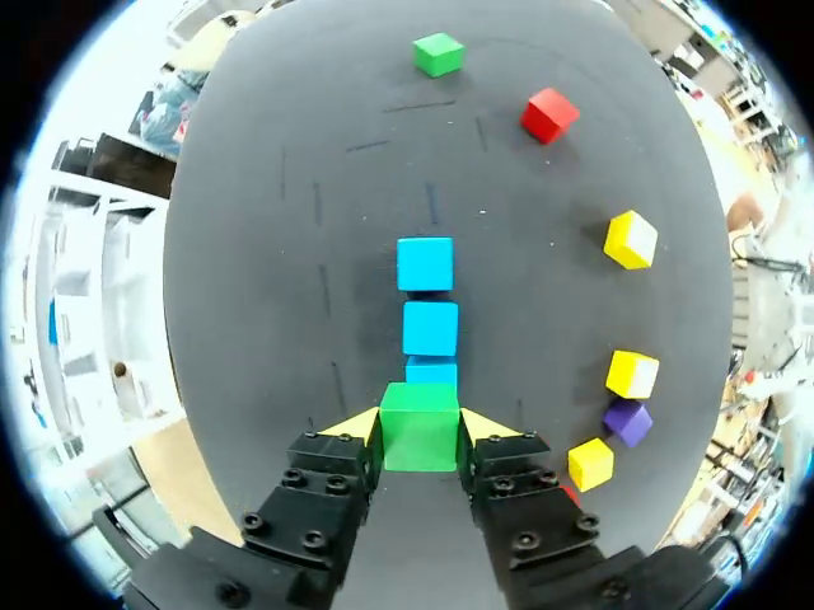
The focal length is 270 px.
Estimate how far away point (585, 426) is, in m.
0.176
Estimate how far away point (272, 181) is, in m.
0.184
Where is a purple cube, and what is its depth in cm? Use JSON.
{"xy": [628, 418], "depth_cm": 14.7}
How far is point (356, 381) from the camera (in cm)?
18.7
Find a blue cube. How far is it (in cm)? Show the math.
Pixel: (422, 257)
Endpoints: (397, 263), (452, 263)
Apparent size = 452 - 397 = 55 px
Actual size ~ 3.1 cm
Depth = focal length * actual size / apparent size = 270 * 3.1 / 55 = 15.2 cm
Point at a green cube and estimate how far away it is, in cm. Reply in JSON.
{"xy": [420, 413], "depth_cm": 9.4}
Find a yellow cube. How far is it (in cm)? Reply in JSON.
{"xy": [592, 458], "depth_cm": 15.5}
